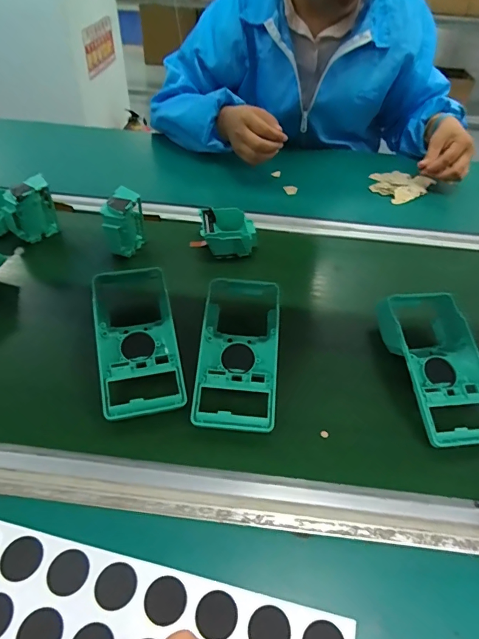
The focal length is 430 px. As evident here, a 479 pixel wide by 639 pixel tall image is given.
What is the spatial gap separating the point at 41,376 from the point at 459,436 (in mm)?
478

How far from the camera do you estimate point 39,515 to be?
33.9 cm

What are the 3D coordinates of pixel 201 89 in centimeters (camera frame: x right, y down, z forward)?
(-7.6, -45.8, 85.0)

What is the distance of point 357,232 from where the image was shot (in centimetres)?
67.8

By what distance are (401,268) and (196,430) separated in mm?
456

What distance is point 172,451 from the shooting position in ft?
1.34

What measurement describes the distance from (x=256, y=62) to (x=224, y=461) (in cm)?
74.4

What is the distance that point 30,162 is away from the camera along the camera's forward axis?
1.01 meters

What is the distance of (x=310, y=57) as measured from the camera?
0.80 meters

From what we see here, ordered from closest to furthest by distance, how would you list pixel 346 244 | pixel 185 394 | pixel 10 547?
1. pixel 10 547
2. pixel 185 394
3. pixel 346 244

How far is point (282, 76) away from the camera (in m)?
0.79

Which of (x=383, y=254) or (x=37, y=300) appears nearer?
(x=37, y=300)

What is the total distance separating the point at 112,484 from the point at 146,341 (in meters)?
0.15

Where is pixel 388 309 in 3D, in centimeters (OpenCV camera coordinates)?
(16.6, -1.1, 47.7)

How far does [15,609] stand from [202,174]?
0.74m

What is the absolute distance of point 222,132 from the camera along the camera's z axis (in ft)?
2.52

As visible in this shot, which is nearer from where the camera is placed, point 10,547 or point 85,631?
point 85,631

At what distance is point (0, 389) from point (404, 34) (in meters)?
0.88

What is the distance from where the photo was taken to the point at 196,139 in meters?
0.79

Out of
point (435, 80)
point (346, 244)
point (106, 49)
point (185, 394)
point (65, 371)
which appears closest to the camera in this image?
point (185, 394)

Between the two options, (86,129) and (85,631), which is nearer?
(85,631)

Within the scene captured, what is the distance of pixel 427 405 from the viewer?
1.379 feet

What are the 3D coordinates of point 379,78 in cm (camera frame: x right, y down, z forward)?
(26.4, -45.3, 80.4)
